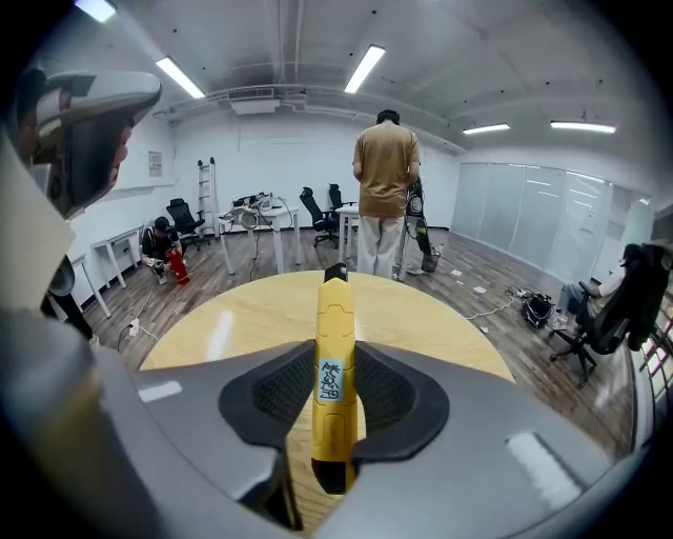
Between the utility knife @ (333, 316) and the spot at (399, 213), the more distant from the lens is the spot at (399, 213).
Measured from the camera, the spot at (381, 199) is 0.95 m away.
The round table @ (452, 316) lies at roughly 0.28 m from the camera.
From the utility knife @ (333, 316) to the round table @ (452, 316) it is 0.30 m.
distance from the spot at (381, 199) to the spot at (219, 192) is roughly 3.55 m
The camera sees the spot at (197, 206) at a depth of 2.69 m.
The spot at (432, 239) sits 3.09 m from the camera.
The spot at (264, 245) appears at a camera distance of 2.58 m.
